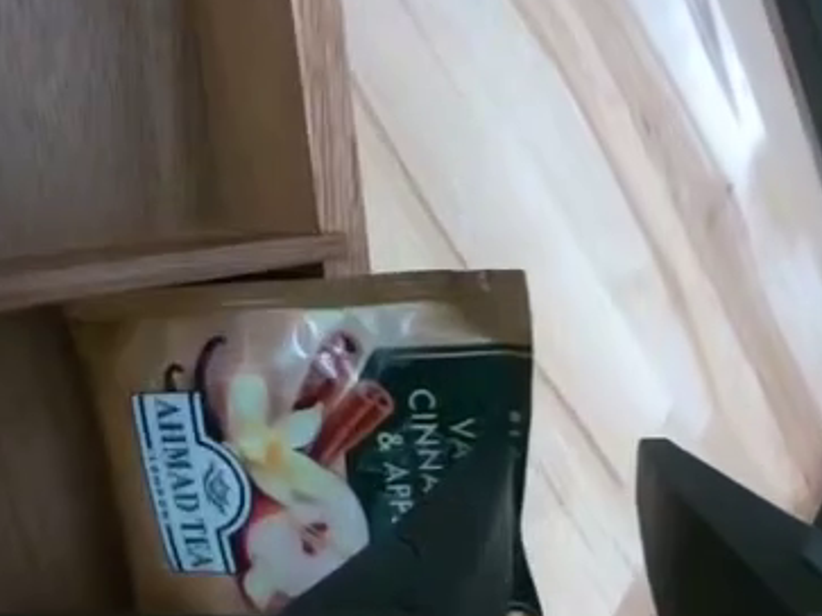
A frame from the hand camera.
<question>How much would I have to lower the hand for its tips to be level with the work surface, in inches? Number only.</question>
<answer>3.2</answer>
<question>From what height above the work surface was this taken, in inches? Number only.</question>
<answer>6.0</answer>
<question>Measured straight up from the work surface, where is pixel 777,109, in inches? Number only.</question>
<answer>0.0</answer>
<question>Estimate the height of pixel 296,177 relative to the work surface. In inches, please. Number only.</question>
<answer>1.8</answer>
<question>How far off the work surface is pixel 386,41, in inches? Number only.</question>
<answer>0.0</answer>
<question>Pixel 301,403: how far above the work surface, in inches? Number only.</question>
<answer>2.1</answer>
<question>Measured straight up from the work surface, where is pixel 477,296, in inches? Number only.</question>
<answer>2.8</answer>
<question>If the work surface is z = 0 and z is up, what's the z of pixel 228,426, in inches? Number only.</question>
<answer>1.7</answer>
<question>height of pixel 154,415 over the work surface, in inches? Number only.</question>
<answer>1.2</answer>
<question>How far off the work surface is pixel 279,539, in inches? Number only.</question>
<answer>1.8</answer>
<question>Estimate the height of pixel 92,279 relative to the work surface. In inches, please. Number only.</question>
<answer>2.0</answer>
